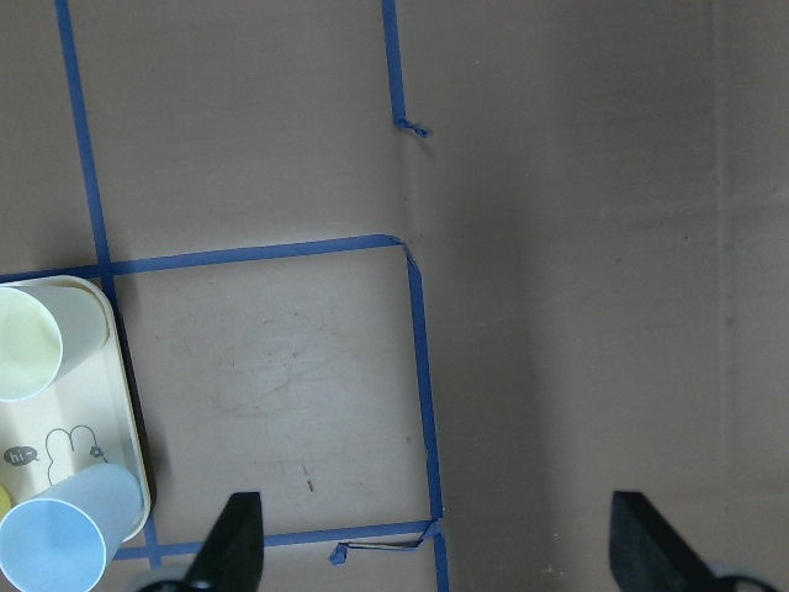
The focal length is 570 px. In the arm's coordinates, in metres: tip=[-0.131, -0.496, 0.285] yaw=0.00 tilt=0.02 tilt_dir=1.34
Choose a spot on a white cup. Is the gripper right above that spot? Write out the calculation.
White cup: pixel (40, 332)
Spot straight below the gripper: (414, 335)
Offset right in the picture ≈ -0.300 m
Offset up in the picture ≈ 0.009 m
Picture right, in the arm's axes = (cos(yaw), sin(yaw)) = (cos(0.00), sin(0.00)) = (1.000, 0.000)
Picture up, in the arm's axes = (-sin(yaw), cos(yaw)) = (0.000, 1.000)
Move = offset right × picture right + offset up × picture up = -0.300 × (1.000, 0.000) + 0.009 × (0.000, 1.000) = (-0.300, 0.009) m
New position = tip + move = (-0.131, -0.496) + (-0.300, 0.009) = (-0.431, -0.487) m
Distance to move = √((-0.300)² + 0.009²) = 0.300 m
Lined up (within 0.02 m)? 0.300 ≥ 0.02, so no
